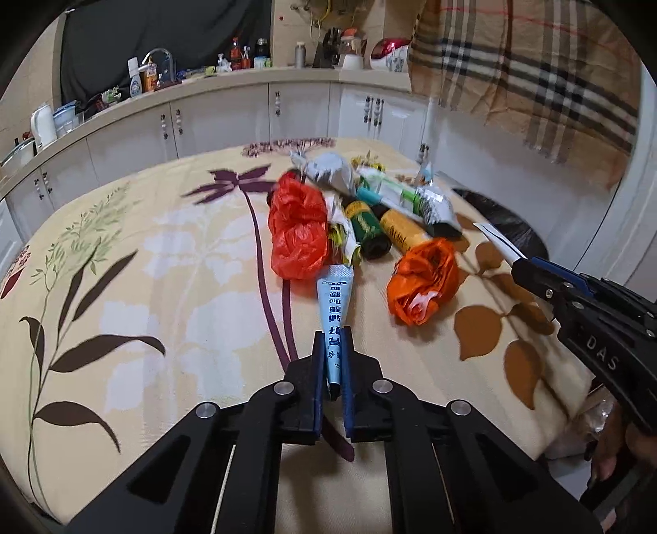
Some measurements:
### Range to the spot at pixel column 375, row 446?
98mm

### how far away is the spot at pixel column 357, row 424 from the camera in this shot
61mm

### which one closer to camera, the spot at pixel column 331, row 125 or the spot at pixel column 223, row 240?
The spot at pixel column 223, row 240

